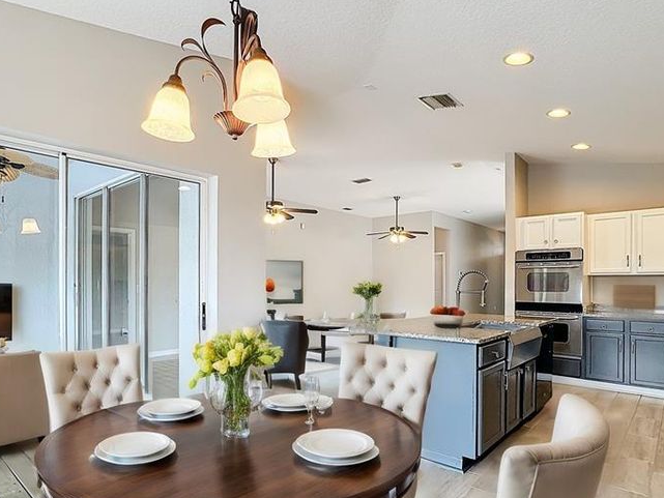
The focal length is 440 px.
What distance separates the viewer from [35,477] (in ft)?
8.43

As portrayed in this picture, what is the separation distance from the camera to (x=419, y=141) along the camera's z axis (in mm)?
5218

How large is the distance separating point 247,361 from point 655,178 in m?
6.19

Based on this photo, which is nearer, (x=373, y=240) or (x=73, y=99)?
(x=73, y=99)

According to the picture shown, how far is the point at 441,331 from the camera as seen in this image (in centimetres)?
343

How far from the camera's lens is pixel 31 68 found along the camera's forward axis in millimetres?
2423

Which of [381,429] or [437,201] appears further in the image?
[437,201]

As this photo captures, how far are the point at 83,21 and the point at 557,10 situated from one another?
2685mm

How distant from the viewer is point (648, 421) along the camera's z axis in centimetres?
421

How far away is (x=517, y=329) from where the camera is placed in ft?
11.9

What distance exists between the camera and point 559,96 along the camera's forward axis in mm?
3791

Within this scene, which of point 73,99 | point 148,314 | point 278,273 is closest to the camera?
point 73,99

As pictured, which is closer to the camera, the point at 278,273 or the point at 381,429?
the point at 381,429

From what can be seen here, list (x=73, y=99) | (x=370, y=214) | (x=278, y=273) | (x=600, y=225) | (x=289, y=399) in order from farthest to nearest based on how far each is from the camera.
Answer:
(x=370, y=214), (x=278, y=273), (x=600, y=225), (x=73, y=99), (x=289, y=399)

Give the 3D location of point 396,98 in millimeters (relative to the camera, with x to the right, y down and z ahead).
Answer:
(535, -1266, 3952)

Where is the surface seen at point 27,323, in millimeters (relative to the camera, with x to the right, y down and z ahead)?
(-1880, 465, 2580)

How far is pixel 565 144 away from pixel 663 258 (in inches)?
70.5

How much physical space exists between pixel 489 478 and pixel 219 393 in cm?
233

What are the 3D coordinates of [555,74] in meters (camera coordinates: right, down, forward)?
(1.58, -1.22, 3.37)

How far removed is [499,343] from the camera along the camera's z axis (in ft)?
11.0

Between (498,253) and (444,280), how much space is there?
383 cm

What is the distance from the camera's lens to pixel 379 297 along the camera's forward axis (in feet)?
34.2

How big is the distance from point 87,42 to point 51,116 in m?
0.53
